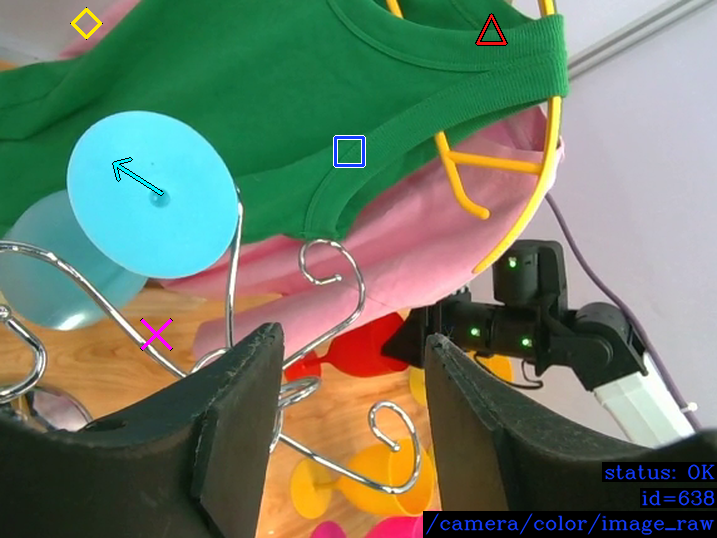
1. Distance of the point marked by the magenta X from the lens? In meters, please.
0.551 m
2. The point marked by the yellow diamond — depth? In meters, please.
0.540 m
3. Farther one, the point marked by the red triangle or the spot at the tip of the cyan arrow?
the point marked by the red triangle
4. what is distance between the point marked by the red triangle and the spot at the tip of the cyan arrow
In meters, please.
0.228 m
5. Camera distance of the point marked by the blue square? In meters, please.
0.322 m
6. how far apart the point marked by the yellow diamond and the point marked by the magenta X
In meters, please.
0.356 m
